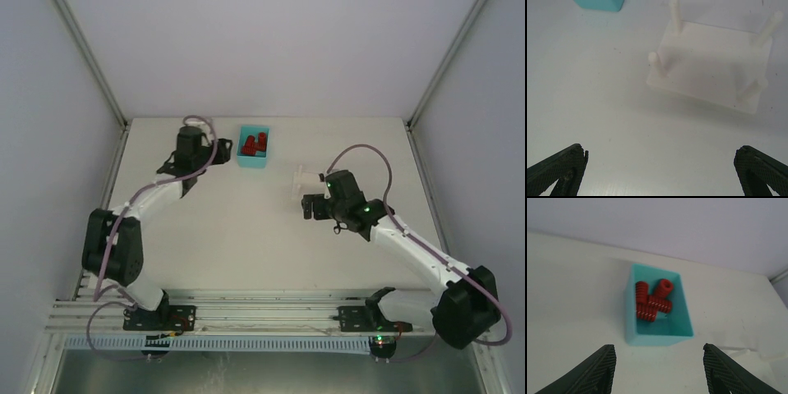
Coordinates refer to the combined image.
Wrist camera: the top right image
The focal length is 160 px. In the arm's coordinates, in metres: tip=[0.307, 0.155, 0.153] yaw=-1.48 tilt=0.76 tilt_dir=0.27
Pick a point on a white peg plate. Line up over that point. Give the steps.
White peg plate: pixel (715, 73)
Going straight down, the gripper lands at: (675, 148)
Gap right in the picture ~ 0.065 m
Gap up in the picture ~ 0.110 m
Picture right, in the arm's axes = (cos(yaw), sin(yaw)) = (cos(-1.48), sin(-1.48)) = (0.091, -0.996)
Picture up, in the arm's axes = (-sin(yaw), cos(yaw)) = (0.996, 0.091)
Move = gap right * picture right + gap up * picture up = 0.065 * (0.091, -0.996) + 0.110 * (0.996, 0.091) = (0.115, -0.055) m
New position = tip + move = (0.307, 0.155) + (0.115, -0.055) = (0.422, 0.100) m
Distance to move = sqrt(0.115**2 + (-0.055)**2) = 0.127 m
Lined up to begin with (within 0.02 m)? 0.127 >= 0.02, so no
